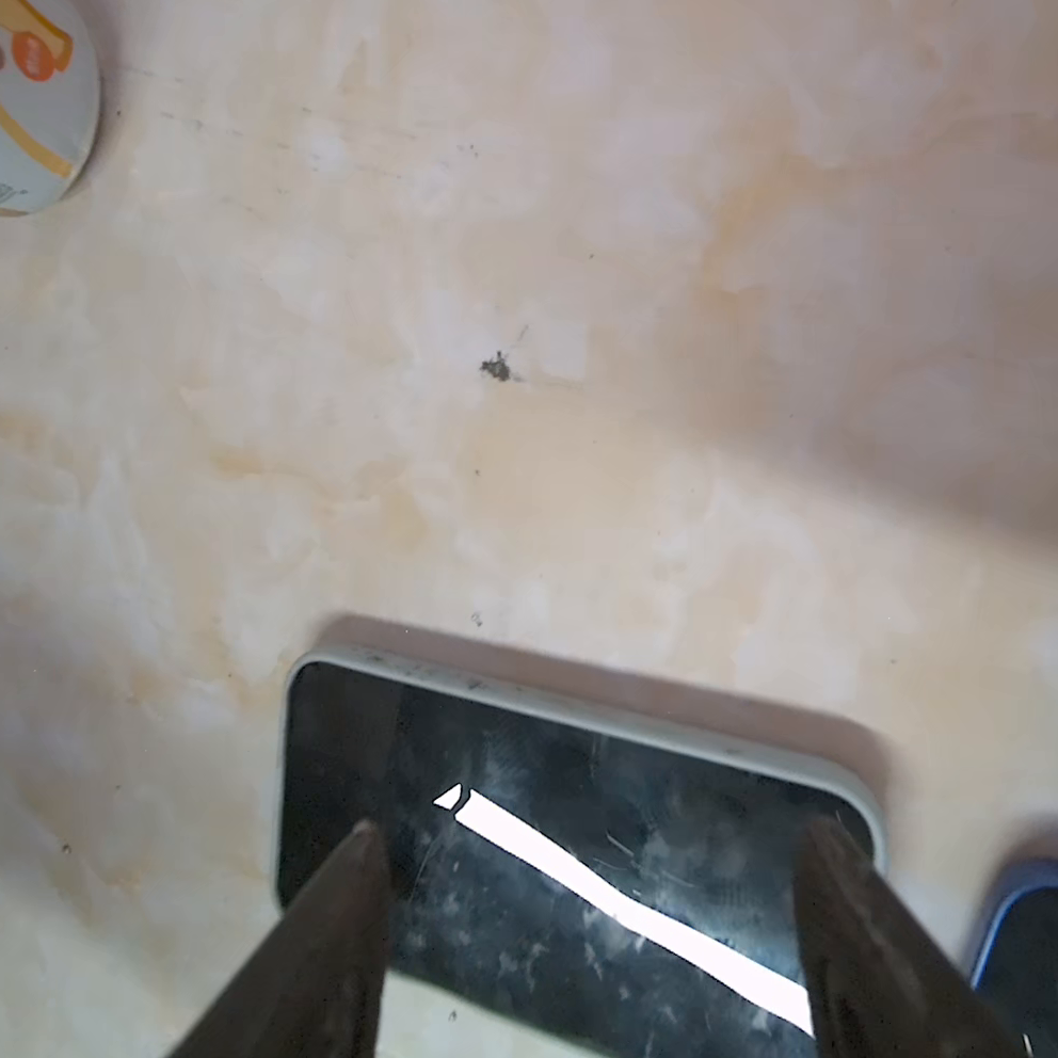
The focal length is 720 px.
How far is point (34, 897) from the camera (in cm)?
23.6
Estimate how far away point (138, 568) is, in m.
0.22
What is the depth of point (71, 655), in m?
0.23
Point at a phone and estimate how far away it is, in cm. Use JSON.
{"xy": [593, 839], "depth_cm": 16.6}
